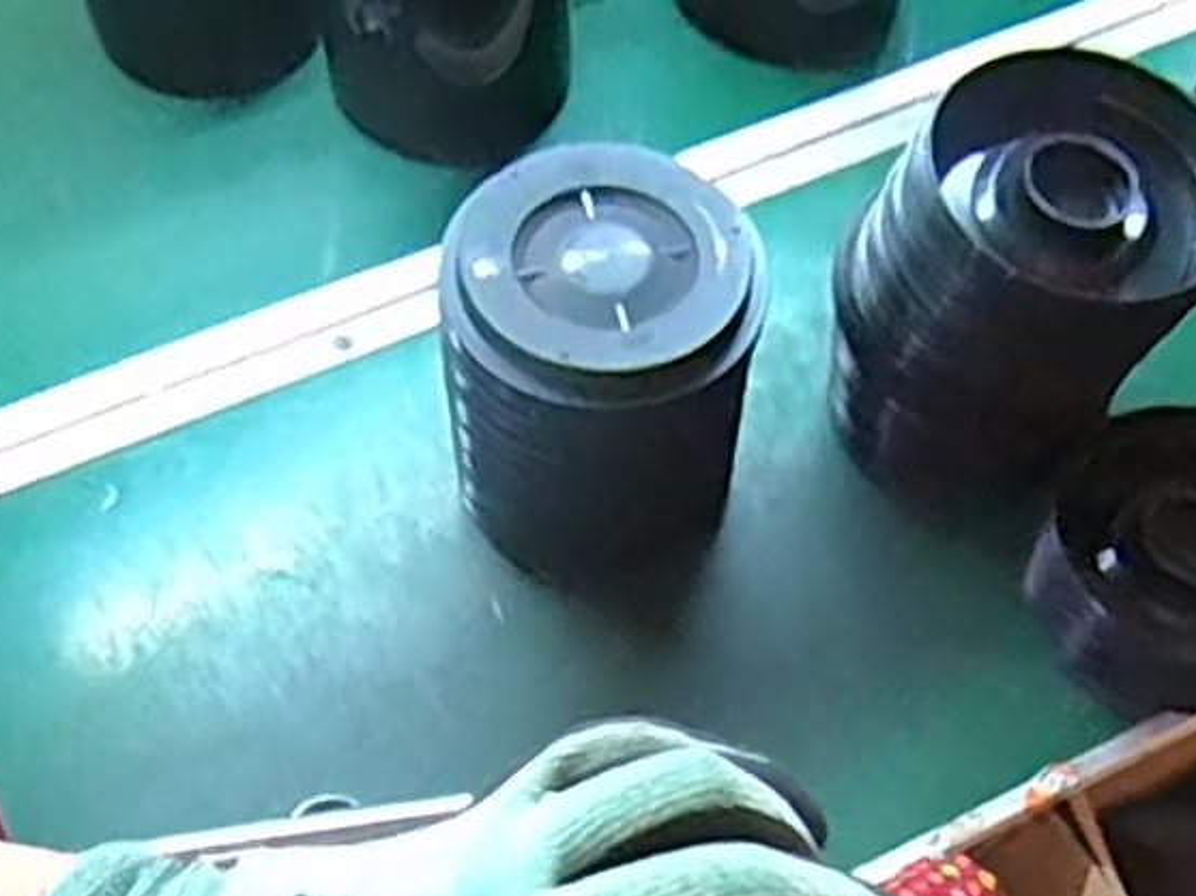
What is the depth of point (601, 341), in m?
0.520
